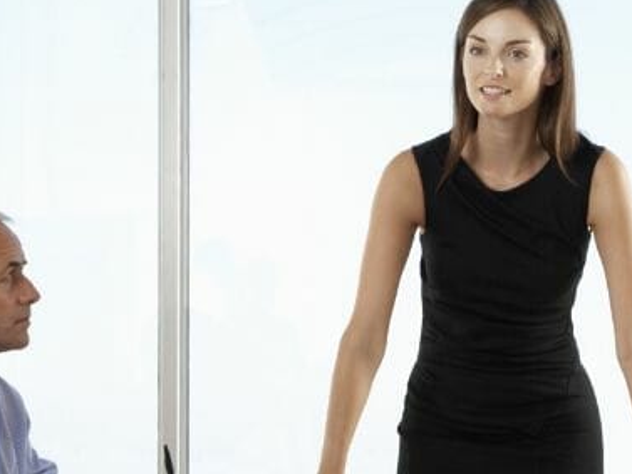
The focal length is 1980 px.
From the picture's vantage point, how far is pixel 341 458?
333 cm

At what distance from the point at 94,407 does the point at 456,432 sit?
87.3 inches

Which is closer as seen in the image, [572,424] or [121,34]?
[572,424]

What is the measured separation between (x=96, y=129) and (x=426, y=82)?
934 mm

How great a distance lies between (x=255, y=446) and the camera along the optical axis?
5.63 meters

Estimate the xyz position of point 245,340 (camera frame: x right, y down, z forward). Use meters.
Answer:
(-0.20, 0.29, 5.64)

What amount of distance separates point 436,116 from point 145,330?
1020mm

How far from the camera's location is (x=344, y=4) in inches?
222

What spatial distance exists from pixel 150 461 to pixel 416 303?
0.87m

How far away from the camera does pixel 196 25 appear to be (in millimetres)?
5657

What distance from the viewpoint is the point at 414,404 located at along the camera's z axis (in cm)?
365

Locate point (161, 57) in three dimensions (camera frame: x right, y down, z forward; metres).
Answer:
(-0.43, -0.50, 5.61)

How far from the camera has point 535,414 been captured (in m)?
3.59

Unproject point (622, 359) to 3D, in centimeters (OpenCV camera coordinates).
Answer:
(56, 22, 356)

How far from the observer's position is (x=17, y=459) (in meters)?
3.72

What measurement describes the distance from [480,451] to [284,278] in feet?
6.94

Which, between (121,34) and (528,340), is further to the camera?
(121,34)

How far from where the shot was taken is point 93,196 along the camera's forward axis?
18.4 feet

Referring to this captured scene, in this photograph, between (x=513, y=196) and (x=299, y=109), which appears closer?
(x=513, y=196)

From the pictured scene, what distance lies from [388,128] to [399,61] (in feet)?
0.63

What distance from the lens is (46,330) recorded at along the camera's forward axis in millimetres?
5600
